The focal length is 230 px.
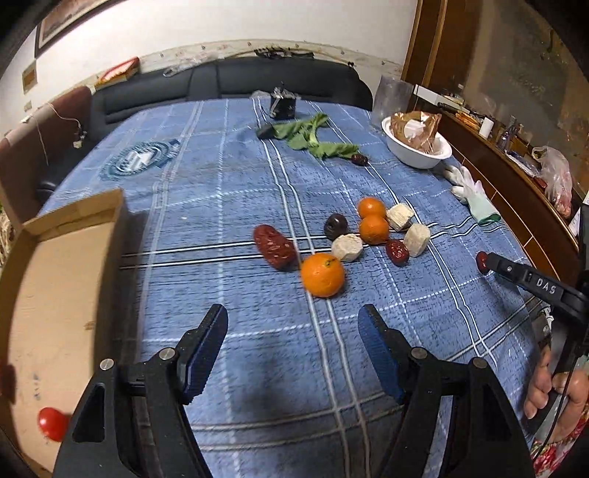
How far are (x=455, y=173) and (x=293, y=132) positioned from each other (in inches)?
13.20

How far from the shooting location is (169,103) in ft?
3.11

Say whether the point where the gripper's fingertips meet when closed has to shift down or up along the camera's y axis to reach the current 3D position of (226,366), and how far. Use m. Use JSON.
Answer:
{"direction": "down", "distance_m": 0.048}

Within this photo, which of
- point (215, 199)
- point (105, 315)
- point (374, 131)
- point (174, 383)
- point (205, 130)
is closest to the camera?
point (174, 383)

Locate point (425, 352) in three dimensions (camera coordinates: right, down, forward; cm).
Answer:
(5.0, 4.0, 6.9)

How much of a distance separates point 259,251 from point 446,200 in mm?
306

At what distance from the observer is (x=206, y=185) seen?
260mm

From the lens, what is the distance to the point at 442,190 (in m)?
0.31

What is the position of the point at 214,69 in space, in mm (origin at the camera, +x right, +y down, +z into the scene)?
(-435, -984, 903)

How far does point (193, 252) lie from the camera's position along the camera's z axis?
19.6 centimetres

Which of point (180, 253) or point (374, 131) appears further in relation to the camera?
point (374, 131)

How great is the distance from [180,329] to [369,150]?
1.328ft

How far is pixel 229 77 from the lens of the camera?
0.94 m

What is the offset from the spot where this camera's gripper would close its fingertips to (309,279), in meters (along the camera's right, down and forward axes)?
(0.013, -0.011, 0.040)

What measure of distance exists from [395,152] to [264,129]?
0.786ft

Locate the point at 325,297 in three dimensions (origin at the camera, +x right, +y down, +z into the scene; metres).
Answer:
(0.025, 0.039, 0.175)

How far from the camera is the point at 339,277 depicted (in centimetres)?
17.0

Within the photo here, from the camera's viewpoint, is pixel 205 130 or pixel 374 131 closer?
pixel 205 130

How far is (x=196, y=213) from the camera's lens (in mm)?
228

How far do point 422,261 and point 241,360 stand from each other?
0.20 meters

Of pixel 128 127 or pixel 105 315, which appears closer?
pixel 105 315

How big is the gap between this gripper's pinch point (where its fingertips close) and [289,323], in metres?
0.04

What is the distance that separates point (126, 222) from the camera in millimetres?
195

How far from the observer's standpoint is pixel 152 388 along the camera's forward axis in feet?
0.17

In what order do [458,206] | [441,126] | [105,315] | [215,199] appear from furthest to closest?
1. [441,126]
2. [458,206]
3. [215,199]
4. [105,315]

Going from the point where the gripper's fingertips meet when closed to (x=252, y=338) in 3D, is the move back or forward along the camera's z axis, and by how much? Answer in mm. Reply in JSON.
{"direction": "forward", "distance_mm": 24}

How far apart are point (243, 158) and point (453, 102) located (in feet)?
3.26
